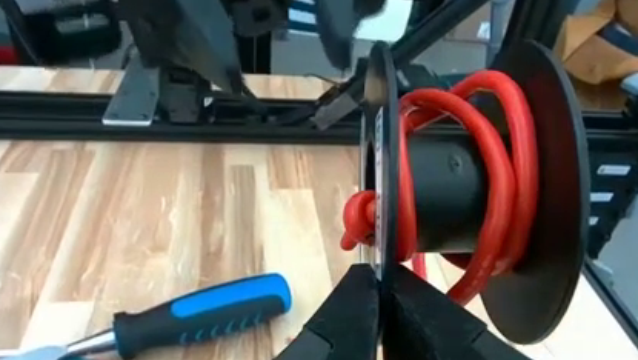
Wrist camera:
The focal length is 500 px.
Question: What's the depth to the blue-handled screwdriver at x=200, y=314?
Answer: 32.6 cm

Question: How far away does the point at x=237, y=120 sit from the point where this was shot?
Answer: 56.5 cm

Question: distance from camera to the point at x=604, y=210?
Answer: 68.5 cm

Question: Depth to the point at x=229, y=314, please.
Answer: 33.4 cm

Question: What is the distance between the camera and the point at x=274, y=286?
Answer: 35.1 cm

